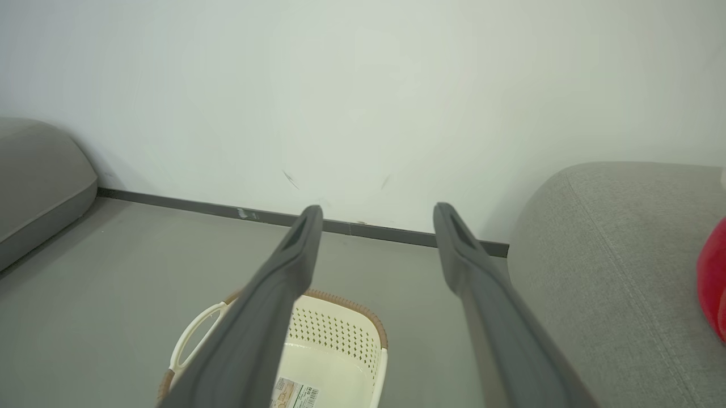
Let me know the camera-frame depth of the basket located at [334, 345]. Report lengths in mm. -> 517 mm
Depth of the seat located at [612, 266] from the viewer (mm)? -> 286 mm
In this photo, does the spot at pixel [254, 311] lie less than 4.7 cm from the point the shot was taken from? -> no
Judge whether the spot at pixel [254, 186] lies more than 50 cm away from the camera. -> yes
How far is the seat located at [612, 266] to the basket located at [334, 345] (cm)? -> 43.9 cm
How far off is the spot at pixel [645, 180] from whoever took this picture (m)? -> 0.356 m
